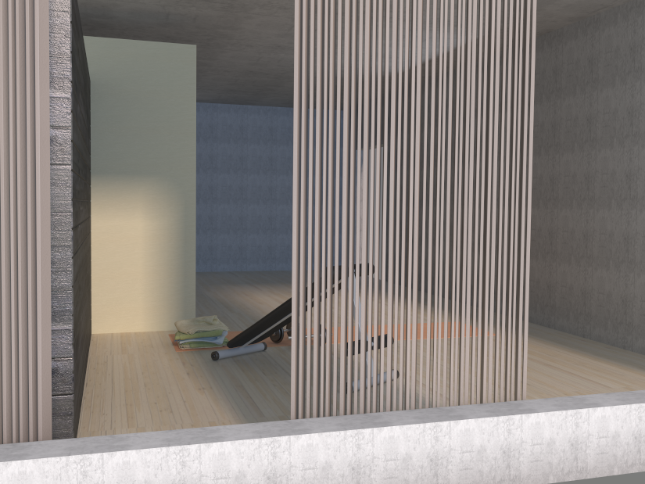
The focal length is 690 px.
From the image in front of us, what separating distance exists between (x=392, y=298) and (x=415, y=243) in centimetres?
25

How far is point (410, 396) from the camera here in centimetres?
410

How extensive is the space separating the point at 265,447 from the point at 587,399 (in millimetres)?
1521

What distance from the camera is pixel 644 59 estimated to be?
5299 millimetres

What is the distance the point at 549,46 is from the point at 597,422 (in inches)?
174

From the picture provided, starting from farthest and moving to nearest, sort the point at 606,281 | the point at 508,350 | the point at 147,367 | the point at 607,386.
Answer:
1. the point at 606,281
2. the point at 147,367
3. the point at 607,386
4. the point at 508,350

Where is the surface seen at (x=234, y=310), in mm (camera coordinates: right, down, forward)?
(-923, 725, 7329)

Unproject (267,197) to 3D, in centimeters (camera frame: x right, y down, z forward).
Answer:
(-92, -75, 1171)

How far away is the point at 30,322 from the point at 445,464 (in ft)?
5.55

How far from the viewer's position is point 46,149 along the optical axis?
2524 millimetres

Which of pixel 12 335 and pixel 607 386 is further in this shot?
pixel 607 386

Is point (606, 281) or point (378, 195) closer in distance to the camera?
point (378, 195)

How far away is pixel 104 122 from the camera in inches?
232

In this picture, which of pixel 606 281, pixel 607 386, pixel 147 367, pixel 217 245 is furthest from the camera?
pixel 217 245

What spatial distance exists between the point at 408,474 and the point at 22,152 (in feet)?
6.24

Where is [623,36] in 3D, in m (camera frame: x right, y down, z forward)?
(2.41, -1.65, 5.52)

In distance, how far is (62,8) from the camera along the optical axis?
9.70 ft

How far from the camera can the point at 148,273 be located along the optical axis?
6.07 metres

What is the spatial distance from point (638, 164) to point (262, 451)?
4114mm

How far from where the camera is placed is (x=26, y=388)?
254 centimetres

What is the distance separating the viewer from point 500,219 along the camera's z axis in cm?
305

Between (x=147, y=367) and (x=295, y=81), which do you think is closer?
(x=295, y=81)

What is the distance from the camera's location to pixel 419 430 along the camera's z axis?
9.05 ft
